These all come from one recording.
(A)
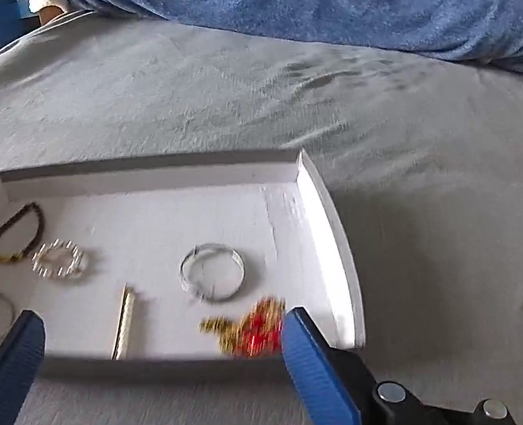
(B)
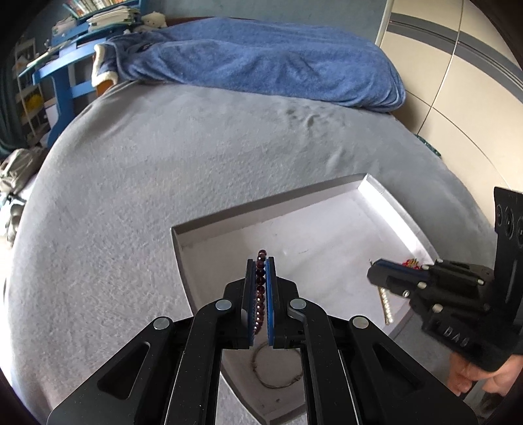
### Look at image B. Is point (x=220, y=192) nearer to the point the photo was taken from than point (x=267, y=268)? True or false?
False

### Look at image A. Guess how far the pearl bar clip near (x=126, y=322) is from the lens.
The pearl bar clip near (x=126, y=322) sits 0.234 meters from the camera.

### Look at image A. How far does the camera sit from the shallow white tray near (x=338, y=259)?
The shallow white tray near (x=338, y=259) has a depth from the camera of 0.258 meters.

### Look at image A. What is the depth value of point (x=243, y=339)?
The z-distance from the camera to point (x=243, y=339) is 0.227 meters.

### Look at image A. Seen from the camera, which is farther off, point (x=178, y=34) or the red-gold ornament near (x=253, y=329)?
Of point (x=178, y=34) and the red-gold ornament near (x=253, y=329), the one with the larger depth is point (x=178, y=34).

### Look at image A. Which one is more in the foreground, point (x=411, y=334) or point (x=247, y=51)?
Depth-wise, of point (x=411, y=334) and point (x=247, y=51), the nearer is point (x=411, y=334).

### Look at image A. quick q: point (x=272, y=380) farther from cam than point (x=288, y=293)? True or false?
False

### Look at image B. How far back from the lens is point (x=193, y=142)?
The depth at point (x=193, y=142) is 0.329 meters.

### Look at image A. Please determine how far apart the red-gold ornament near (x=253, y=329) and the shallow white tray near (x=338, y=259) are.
Between the red-gold ornament near (x=253, y=329) and the shallow white tray near (x=338, y=259), the distance is 0.074 meters.

